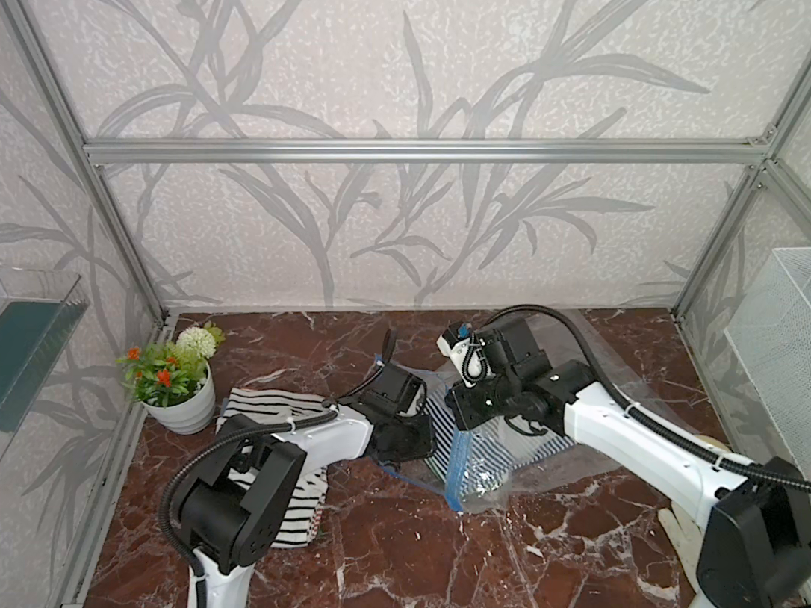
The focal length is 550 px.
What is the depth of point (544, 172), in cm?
102.1
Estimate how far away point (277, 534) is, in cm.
56.3
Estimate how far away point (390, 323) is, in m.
1.22
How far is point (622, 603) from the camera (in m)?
0.84
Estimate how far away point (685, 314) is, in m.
1.25
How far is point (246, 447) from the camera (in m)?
0.58
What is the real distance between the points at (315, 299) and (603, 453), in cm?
81.9
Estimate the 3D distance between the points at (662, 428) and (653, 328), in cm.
75.7
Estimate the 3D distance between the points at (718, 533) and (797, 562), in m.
0.09
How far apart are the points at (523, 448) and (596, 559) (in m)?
0.21
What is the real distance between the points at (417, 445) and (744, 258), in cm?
74.3
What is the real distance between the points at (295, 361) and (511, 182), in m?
0.56
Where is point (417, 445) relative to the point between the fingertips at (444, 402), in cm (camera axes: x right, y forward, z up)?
-4.2, 1.6, -7.1
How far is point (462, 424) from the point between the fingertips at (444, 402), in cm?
11.1
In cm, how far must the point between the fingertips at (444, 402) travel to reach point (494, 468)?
17.9
